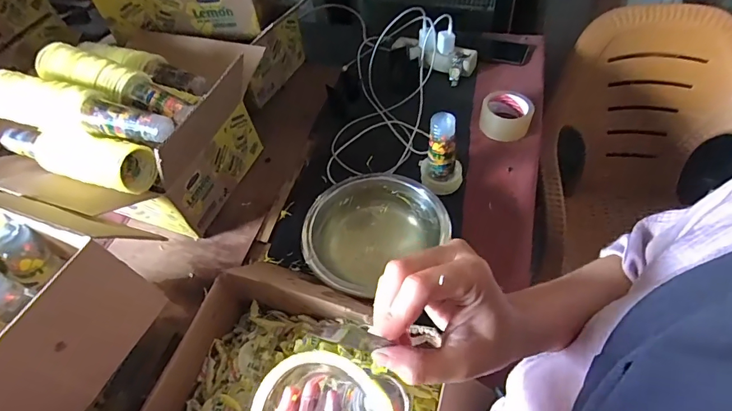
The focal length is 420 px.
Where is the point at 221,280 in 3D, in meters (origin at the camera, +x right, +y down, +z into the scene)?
(-0.194, 0.101, 0.567)

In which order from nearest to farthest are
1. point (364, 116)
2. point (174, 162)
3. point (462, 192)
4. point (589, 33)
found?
point (174, 162)
point (462, 192)
point (364, 116)
point (589, 33)

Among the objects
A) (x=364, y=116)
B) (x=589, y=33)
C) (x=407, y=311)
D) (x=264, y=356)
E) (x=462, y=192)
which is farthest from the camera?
(x=589, y=33)

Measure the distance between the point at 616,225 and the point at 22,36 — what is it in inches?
63.11

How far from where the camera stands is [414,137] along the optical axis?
0.873 metres

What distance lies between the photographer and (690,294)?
0.219 m

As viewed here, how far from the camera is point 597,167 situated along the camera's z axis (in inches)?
49.13

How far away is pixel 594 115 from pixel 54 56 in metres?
1.244

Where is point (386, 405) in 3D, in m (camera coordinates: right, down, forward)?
(0.010, 0.097, 0.203)

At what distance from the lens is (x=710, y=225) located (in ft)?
0.836

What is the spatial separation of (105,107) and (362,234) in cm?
43.0

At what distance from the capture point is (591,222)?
4.281 feet

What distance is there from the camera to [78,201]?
0.590 metres

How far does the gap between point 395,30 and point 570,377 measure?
0.925 m

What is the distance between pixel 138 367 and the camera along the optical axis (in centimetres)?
62.1

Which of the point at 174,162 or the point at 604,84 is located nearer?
the point at 174,162

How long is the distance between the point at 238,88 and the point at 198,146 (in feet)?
0.407

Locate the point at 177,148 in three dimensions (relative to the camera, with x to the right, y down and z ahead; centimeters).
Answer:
(-29.2, -8.9, 65.2)

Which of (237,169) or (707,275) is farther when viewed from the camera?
(237,169)

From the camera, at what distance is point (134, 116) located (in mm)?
613

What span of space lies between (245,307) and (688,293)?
1.870 ft

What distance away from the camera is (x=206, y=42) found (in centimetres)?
85.6

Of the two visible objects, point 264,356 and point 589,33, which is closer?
point 264,356
